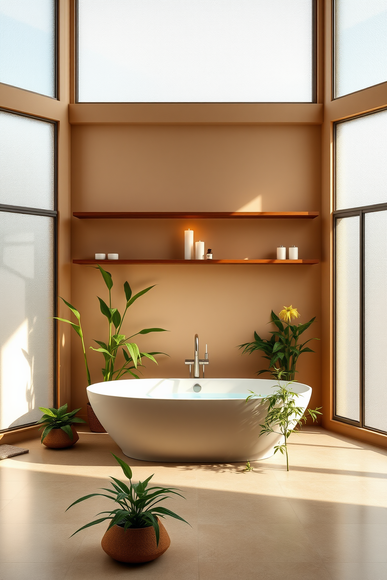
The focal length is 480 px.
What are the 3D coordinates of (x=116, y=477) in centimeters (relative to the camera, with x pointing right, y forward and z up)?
(-48, 298, -117)

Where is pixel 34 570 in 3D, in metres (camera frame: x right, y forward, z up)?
(-0.66, 1.97, -1.16)

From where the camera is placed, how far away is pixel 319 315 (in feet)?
14.3

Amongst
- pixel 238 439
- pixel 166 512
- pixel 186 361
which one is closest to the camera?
pixel 166 512

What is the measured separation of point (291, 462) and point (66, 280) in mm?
2423

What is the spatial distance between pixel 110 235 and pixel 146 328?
912 mm

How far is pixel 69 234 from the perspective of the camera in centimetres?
433

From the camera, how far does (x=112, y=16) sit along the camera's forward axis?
4.32 metres

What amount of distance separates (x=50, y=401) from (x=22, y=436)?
14.4 inches

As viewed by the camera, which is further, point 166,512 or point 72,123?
point 72,123

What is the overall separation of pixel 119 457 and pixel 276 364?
5.31 feet

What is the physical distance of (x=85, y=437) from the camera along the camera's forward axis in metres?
3.99

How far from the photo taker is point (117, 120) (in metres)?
4.28

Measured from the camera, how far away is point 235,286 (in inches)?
171

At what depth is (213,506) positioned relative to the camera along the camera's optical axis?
8.57 feet

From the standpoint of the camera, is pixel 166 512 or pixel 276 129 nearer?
pixel 166 512

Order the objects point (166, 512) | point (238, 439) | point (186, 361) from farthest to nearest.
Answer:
point (186, 361)
point (238, 439)
point (166, 512)

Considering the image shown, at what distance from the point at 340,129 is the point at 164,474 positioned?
10.4 ft

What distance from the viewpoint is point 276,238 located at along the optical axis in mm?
4352

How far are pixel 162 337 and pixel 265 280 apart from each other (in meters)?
1.07

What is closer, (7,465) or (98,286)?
(7,465)

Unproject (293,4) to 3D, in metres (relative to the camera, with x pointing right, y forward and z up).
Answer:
(0.90, 4.31, 2.58)

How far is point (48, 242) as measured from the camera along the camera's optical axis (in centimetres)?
412
